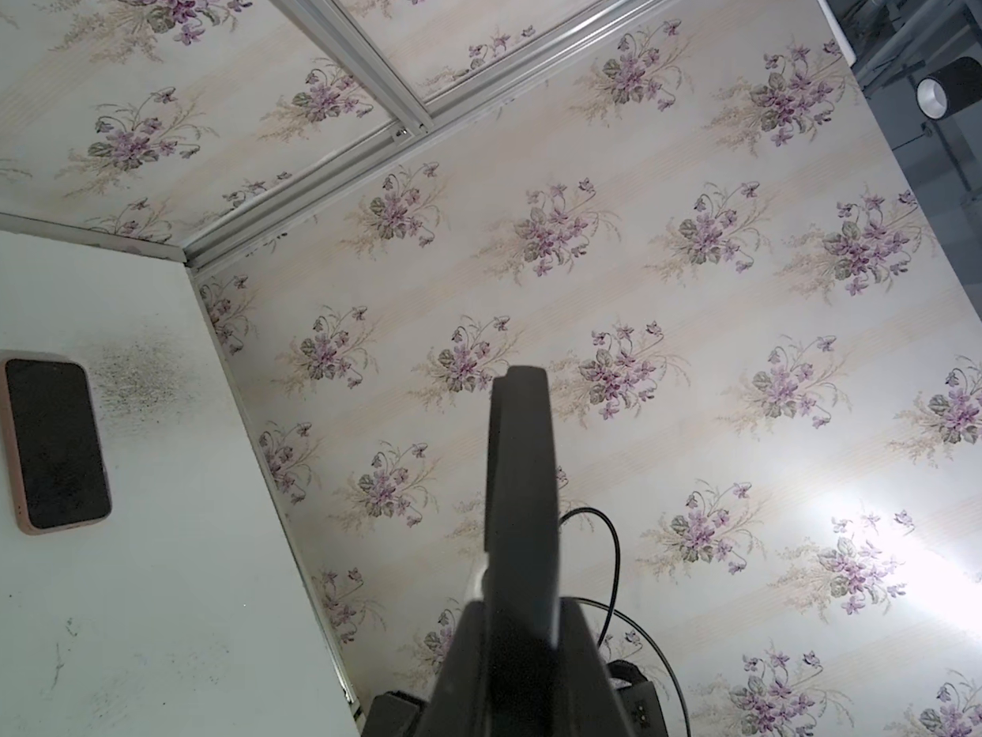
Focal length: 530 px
depth of the phone located at 56,469
~18.6 inches
How long is it, the phone located at 56,469?
~5.9 inches
